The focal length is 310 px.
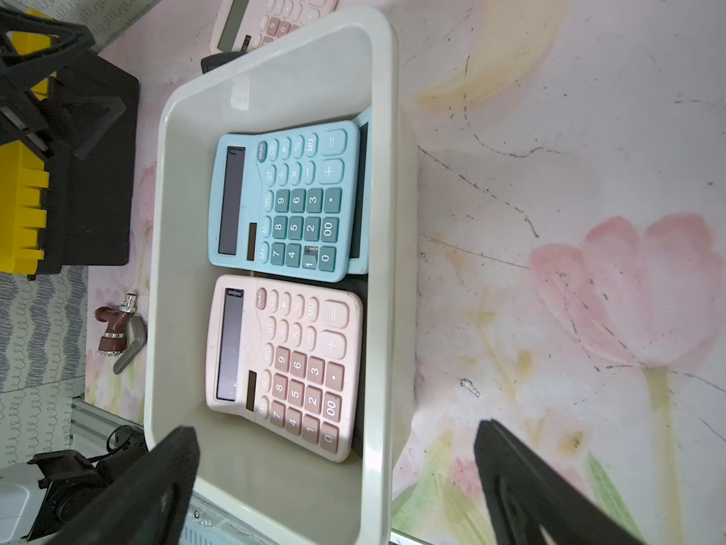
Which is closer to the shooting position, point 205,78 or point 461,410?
point 205,78

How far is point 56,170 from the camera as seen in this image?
407mm

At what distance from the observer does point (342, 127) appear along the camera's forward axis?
0.236 metres

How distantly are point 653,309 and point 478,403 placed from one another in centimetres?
13.5

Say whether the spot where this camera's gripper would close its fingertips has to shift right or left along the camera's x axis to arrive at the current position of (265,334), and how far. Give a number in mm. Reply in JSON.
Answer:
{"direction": "left", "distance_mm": 78}

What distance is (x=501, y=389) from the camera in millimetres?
267

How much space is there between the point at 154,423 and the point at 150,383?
0.031 meters

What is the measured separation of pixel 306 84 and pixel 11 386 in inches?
30.42

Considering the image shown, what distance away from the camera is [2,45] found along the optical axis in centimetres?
21.3

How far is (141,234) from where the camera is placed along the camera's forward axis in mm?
510

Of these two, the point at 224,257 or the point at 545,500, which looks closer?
the point at 545,500

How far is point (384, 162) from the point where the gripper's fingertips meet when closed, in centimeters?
12.0

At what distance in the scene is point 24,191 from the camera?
1.247 feet

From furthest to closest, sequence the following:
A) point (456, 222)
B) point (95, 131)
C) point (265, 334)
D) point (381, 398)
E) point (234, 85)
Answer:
1. point (95, 131)
2. point (456, 222)
3. point (265, 334)
4. point (234, 85)
5. point (381, 398)

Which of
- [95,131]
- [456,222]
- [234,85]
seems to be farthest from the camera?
[95,131]

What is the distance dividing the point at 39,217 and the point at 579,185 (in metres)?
0.644

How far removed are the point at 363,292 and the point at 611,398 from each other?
0.190 m

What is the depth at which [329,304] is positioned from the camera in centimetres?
23.4

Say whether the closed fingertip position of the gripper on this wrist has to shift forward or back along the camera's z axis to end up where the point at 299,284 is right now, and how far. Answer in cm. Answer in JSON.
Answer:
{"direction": "forward", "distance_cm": 15.8}

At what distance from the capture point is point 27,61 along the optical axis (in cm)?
22.0

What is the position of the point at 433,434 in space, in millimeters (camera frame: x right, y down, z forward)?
(62, 137, 288)

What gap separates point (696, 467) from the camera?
220mm

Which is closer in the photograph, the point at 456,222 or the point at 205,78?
the point at 205,78

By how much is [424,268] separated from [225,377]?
8.18 inches

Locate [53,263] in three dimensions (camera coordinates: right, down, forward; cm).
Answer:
(-46.6, -1.3, 41.3)

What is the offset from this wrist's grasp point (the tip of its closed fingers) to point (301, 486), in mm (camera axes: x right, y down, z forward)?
(-34, 88, 113)

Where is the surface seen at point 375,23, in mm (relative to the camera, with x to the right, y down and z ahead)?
(6, -125, 163)
